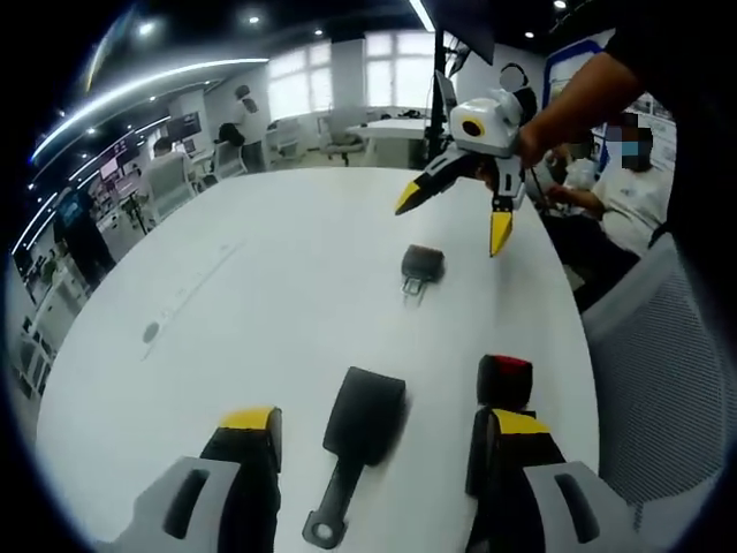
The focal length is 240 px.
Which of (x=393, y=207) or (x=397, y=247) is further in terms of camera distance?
(x=393, y=207)

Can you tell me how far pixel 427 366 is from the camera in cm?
22.6

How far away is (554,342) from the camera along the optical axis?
232mm

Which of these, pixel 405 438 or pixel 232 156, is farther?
pixel 232 156

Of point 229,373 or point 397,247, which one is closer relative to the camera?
point 229,373

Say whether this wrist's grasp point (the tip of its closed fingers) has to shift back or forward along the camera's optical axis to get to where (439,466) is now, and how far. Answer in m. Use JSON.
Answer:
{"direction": "forward", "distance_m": 0.043}

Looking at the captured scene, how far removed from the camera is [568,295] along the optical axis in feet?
0.94

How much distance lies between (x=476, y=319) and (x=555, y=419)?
0.15m

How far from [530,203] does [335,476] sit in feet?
2.23

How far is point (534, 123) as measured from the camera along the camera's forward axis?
22.8 centimetres

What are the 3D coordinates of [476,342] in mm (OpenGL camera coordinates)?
(102, -50, -242)

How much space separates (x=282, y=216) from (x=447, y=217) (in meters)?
0.34

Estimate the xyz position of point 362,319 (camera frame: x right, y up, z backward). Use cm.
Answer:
(-2.0, -2.7, -27.0)

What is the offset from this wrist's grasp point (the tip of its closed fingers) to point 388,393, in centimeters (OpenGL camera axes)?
(0.3, -1.7, -6.3)

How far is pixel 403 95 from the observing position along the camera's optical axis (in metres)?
3.56

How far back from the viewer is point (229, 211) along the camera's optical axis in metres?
0.54

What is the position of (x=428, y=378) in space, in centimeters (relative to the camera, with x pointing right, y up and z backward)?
(4.6, -7.8, -21.7)

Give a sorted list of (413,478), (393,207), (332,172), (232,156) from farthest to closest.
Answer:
(232,156) > (332,172) > (393,207) > (413,478)

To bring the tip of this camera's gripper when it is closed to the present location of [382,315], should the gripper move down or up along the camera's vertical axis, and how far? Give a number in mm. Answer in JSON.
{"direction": "up", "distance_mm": 37}

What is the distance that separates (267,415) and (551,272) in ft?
1.34

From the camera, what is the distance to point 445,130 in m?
0.76

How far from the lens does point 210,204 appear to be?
624 mm

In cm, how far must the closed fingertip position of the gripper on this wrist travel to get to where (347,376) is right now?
8.0

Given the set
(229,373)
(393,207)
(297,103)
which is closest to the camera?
(229,373)

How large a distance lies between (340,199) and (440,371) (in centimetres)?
43.6

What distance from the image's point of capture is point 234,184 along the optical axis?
74.8 centimetres

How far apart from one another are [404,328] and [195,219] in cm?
69.8
